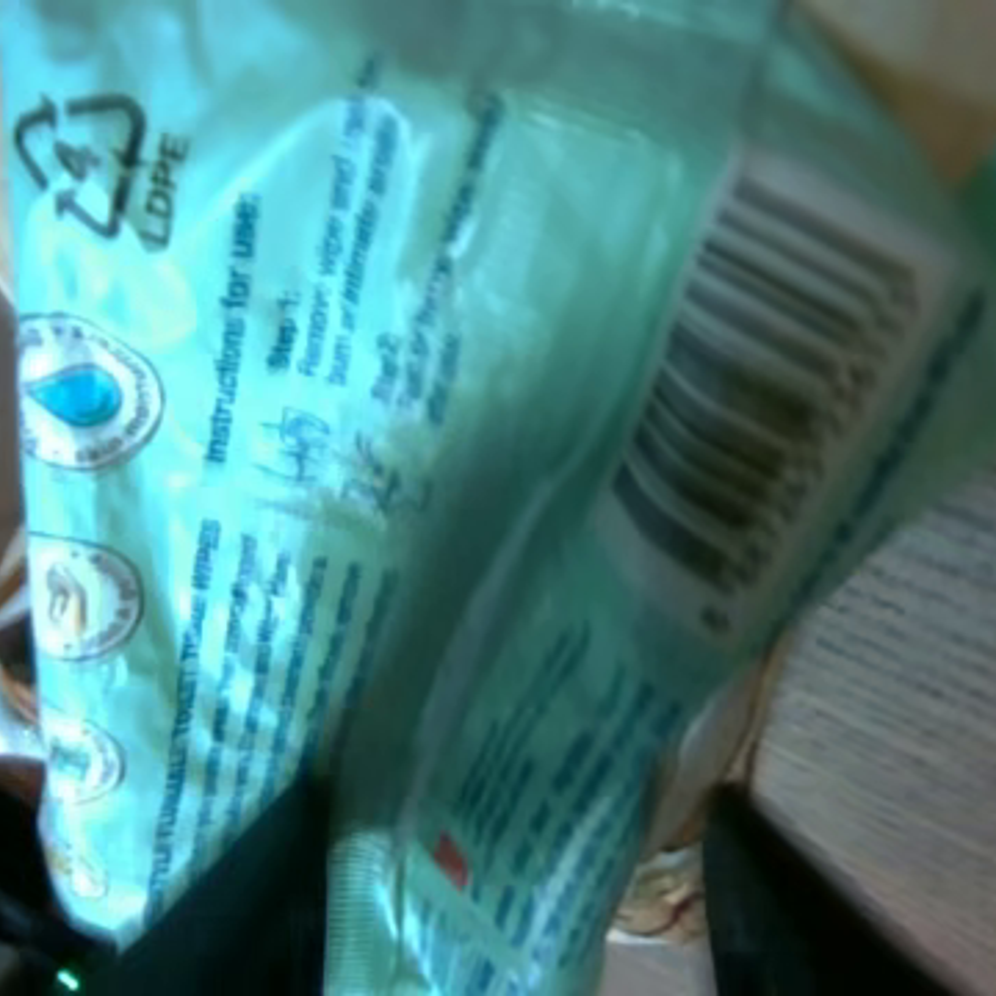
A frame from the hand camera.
Q: in the gripper's own frame, how should the end effector translate to align with the teal packet located at [529, 327], in centimeters? Answer in JSON. Use signs: + is left and up. -> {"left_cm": 0.1, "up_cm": 5.6}
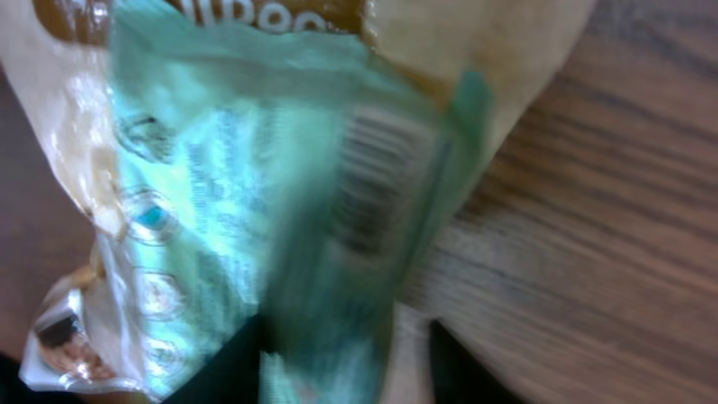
Q: in the gripper's own frame, how should the end effector translate to align with the teal packet, in centimeters? Answer in JSON. Count left and up as positive. -> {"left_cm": 1.0, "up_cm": 4.9}
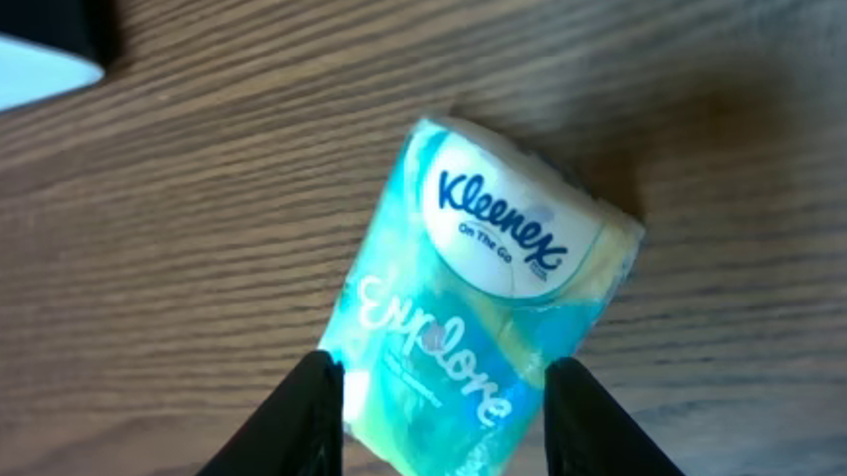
Q: in the gripper's own frame, how should the end effector translate to align with the teal packet, in centimeters? Answer in JSON. Use signs: + is left and up. -> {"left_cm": -0.6, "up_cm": 0.0}
